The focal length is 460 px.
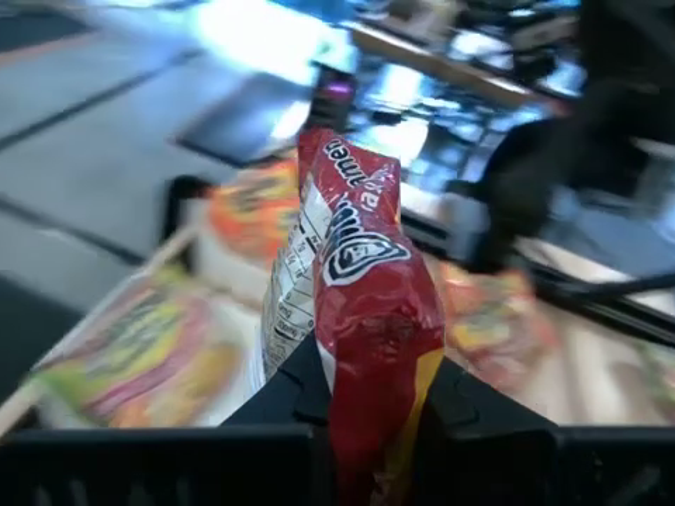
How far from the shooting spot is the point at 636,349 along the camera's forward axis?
2.232 feet

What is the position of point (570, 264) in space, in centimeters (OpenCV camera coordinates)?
(40.3, 2.1, 80.7)

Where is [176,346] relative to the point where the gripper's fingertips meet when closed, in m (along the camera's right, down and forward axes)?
(-0.130, 0.053, 0.238)

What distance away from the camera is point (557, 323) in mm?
683

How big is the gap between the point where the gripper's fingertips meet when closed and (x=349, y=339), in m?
0.045

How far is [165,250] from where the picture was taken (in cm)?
52.2

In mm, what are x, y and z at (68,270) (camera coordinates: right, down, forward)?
(-969, 63, 1579)

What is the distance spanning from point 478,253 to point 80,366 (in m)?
0.556

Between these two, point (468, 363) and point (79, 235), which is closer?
point (468, 363)

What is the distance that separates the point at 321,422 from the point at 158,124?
2.870 metres

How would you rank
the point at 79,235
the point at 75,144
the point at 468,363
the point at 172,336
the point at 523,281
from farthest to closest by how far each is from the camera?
the point at 75,144 → the point at 79,235 → the point at 523,281 → the point at 468,363 → the point at 172,336

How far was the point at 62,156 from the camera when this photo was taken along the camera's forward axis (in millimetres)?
2095

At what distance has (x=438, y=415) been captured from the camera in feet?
0.204

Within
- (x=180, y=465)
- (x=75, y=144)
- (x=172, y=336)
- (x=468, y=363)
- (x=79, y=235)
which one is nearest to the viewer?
(x=180, y=465)

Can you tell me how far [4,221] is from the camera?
1667 millimetres

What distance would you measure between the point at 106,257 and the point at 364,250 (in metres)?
1.832

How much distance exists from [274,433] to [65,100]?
306.3 centimetres

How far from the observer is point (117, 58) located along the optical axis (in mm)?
3172

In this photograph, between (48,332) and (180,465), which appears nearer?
(180,465)

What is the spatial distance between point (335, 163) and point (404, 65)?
198.4 cm

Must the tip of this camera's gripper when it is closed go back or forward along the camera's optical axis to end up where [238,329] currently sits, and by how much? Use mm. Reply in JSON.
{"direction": "forward", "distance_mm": 281}

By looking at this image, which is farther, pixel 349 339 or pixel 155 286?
pixel 155 286

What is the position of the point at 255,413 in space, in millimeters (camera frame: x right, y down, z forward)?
(-11, 22, 61)

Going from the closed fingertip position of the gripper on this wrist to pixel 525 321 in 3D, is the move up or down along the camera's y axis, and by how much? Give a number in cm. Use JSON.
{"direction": "down", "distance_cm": 6.5}

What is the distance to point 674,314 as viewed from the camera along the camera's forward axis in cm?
76.4

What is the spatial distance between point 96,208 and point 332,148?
6.684 ft

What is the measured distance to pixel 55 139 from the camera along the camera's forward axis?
2.181m
